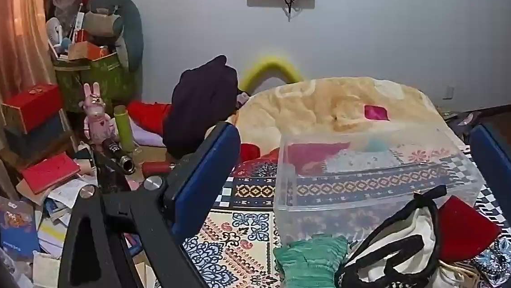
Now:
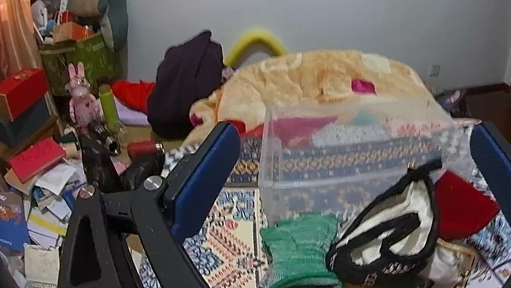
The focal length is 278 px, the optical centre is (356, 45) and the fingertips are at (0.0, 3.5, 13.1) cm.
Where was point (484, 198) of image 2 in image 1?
[487, 221]
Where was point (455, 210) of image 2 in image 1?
[458, 233]
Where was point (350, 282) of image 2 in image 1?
out of view
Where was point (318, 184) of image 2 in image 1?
[330, 208]
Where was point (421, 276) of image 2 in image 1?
out of view
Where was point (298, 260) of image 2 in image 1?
[308, 277]
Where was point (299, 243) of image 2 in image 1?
[310, 263]
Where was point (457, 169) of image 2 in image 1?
[462, 195]
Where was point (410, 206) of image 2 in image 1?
[415, 230]
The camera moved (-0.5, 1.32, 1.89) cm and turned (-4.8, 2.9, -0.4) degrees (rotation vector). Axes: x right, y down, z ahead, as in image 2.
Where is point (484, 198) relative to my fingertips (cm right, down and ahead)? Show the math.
In image 1: (487, 221)
Lens distortion: too large to triangulate
Depth ~ 21.4 cm
Right of the camera ~ 12.1 cm
Down from the camera ~ 14.5 cm
From the fingertips = (right, down, depth) - fingertips = (12.1, 14.5, 21.4) - (0.0, 3.5, 13.1) = (12.1, 11.0, 8.3) cm
Is that point where the fingertips would close? no
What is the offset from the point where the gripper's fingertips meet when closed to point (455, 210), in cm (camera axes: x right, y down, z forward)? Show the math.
In image 1: (458, 233)
Lens distortion: too large to triangulate
Depth ~ 21.9 cm
Right of the camera ~ 9.5 cm
Down from the camera ~ 15.7 cm
From the fingertips = (right, down, depth) - fingertips = (9.5, 15.7, 21.9) - (0.0, 3.5, 13.1) = (9.5, 12.2, 8.8) cm
Is that point where the fingertips would close? no
